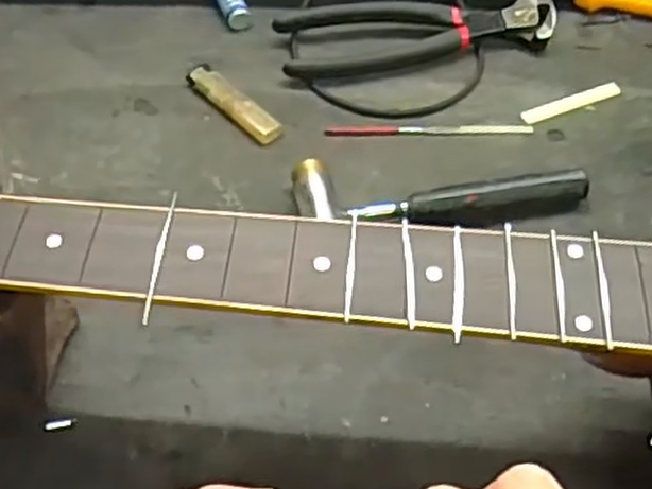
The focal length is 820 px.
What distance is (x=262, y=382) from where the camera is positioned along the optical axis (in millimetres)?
435

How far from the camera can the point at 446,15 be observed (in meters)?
0.598

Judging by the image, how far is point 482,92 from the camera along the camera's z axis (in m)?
0.579

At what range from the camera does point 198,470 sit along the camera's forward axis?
406 mm

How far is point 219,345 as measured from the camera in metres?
0.448

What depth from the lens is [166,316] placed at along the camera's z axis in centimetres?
45.6

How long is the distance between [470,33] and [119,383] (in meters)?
0.361

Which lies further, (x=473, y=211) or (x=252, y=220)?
(x=473, y=211)

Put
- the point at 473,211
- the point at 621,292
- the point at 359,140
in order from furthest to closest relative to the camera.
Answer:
the point at 359,140
the point at 473,211
the point at 621,292

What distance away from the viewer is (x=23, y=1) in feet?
1.991

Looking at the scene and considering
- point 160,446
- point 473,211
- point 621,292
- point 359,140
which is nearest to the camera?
point 621,292

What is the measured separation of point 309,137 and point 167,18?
0.516 ft

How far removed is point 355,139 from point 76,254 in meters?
0.238

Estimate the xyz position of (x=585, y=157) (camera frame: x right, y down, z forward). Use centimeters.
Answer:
(17.2, -5.8, 53.8)

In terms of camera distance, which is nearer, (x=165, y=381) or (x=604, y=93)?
(x=165, y=381)

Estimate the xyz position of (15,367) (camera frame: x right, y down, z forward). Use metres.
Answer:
(-0.151, 0.060, 0.401)

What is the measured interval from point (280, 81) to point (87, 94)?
132mm

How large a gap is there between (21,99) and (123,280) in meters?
0.266

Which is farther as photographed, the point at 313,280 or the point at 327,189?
the point at 327,189

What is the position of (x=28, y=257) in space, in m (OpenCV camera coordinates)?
(-0.127, 0.005, 0.353)

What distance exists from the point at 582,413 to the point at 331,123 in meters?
0.249

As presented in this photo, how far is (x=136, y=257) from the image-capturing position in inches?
13.86

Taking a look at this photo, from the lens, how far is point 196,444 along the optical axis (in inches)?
16.29
